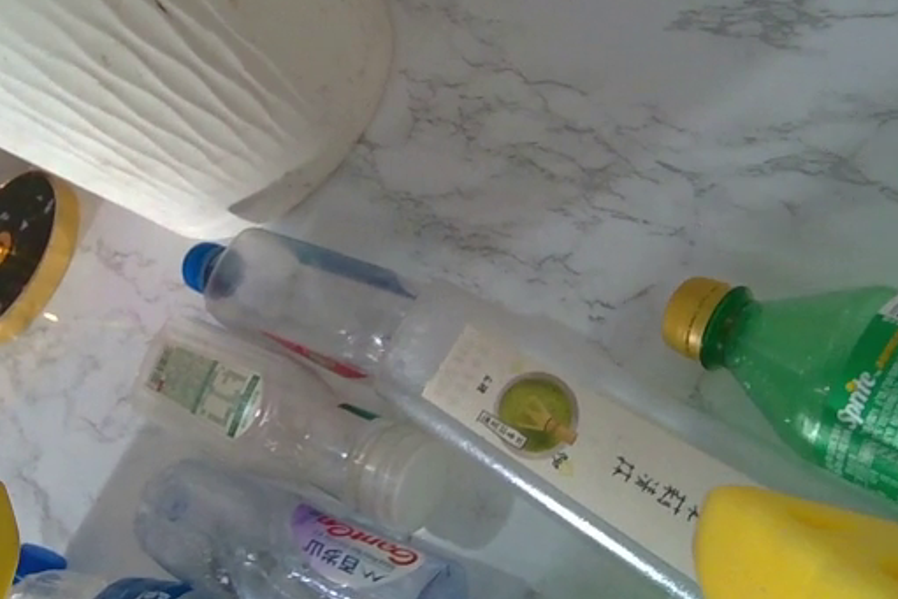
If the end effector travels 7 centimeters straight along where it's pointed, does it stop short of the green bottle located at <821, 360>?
yes
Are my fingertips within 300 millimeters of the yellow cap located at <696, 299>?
yes
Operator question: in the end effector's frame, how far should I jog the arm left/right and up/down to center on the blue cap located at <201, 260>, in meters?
0.088 meters to the left, 0.094 meters down
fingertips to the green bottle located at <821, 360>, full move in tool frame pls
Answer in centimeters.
13.6 centimeters to the right, 4.0 centimeters down, 10.0 centimeters forward
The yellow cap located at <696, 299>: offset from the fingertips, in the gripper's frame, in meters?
0.121 meters to the right, 0.045 meters down, 0.147 meters forward
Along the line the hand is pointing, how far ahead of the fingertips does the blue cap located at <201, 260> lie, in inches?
11.1 inches
